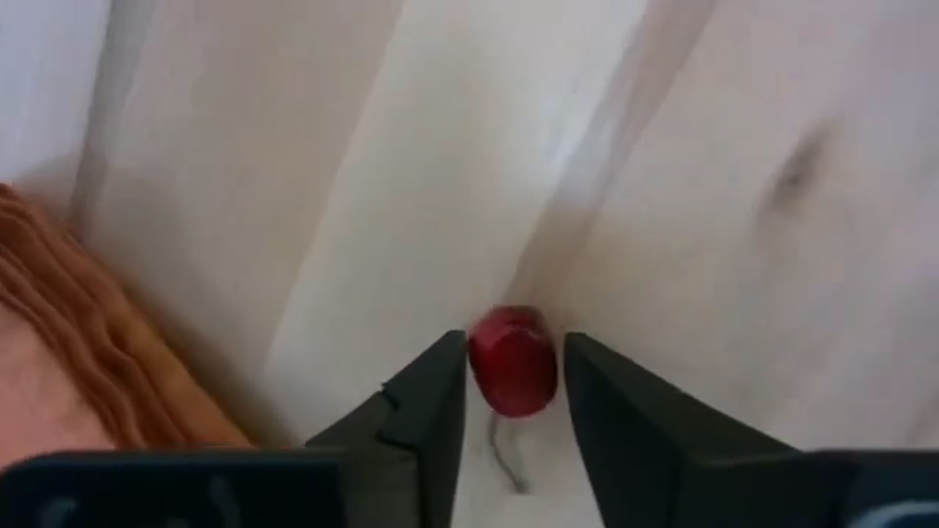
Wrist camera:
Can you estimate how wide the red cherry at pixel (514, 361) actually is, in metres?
It measures about 0.017 metres.

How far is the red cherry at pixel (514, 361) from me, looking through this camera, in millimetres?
Somewhere near 100 millimetres.

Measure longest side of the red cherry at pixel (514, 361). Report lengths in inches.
Around 1.0 inches, longest side.

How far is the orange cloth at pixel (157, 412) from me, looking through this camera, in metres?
It's roughly 0.102 metres from the lens.

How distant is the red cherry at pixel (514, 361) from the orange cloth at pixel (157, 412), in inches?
Approximately 3.1 inches.

